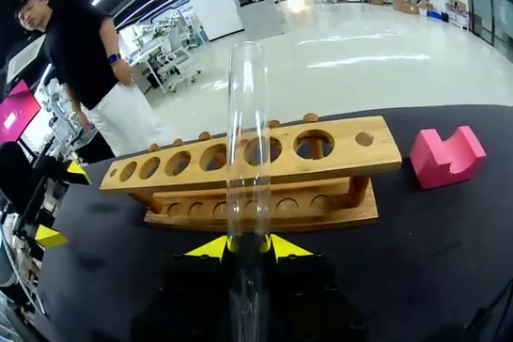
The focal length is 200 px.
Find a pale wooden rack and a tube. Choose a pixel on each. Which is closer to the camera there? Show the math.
Pale wooden rack: at (321, 190), depth ≈ 16.2 cm
Tube: at (249, 176), depth ≈ 9.9 cm
Compare the depths: 9.9 < 16.2
Answer: tube
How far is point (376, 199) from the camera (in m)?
0.15
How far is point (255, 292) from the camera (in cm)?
9.1
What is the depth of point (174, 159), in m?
0.14
